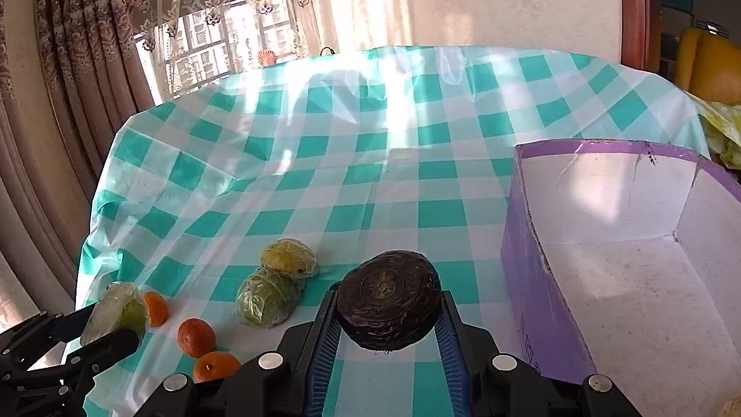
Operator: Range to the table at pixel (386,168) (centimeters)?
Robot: 50.4 centimeters.
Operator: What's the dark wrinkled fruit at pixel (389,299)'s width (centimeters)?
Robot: 3.7 centimeters.
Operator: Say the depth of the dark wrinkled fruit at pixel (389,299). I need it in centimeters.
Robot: 10.6 centimeters.
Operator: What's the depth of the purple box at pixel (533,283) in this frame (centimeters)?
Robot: 16.8 centimeters.
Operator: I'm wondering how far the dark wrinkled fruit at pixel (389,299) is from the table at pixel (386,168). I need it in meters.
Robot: 0.413 meters.
